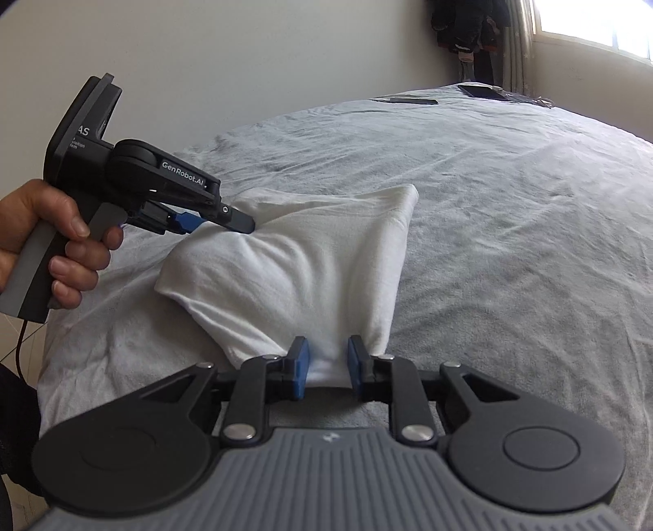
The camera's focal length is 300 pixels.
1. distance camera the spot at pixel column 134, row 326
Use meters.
0.199 m
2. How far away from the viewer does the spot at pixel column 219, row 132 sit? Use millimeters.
1241 mm
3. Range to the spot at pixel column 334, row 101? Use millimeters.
1505 mm
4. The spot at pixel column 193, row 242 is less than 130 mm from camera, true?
No
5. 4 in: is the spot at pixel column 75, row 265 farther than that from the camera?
Yes
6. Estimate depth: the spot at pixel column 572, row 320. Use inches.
5.7 in
